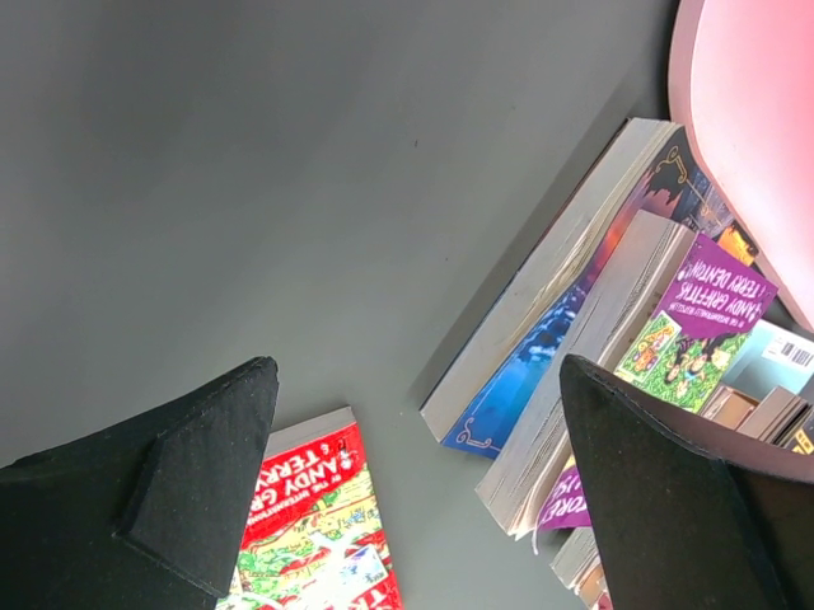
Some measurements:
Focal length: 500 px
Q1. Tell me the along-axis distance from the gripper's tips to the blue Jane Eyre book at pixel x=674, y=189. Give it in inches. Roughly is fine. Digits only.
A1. 6

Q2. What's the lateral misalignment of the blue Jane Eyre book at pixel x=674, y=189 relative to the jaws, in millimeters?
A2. 144 to the right

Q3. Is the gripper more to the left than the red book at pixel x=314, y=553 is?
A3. no

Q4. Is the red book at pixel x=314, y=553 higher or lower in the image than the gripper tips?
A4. lower

